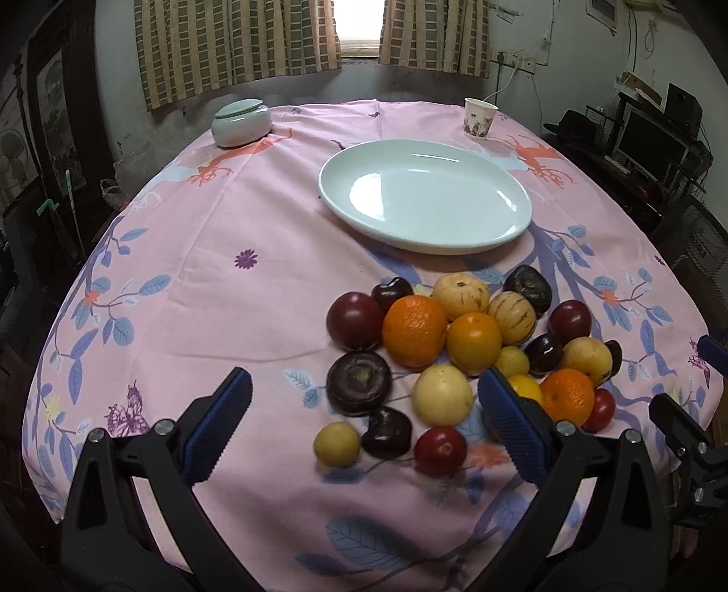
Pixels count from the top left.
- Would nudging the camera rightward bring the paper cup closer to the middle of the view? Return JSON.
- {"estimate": "yes"}
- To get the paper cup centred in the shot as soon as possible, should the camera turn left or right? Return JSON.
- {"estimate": "right"}
